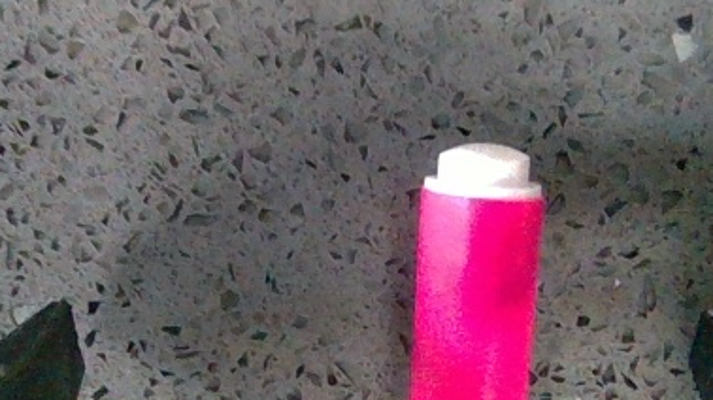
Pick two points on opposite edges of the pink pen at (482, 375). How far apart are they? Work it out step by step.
Actual span ≈ 1.4 cm
Endpoints: (412, 371), (527, 379)
Apparent span = √((527 − 412)² + (379 − 371)²) = 115 px
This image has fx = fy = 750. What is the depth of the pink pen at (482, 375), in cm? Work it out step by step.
Distance = focal length × actual span / apparent span = 750 × 1.4 / 115 = 9.1 cm
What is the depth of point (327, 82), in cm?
10.3
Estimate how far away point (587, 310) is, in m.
0.102
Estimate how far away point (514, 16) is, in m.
0.100
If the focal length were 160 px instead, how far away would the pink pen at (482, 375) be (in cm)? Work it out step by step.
Distance = focal length × actual span / apparent span = 160 × 1.4 / 115 = 1.9 cm
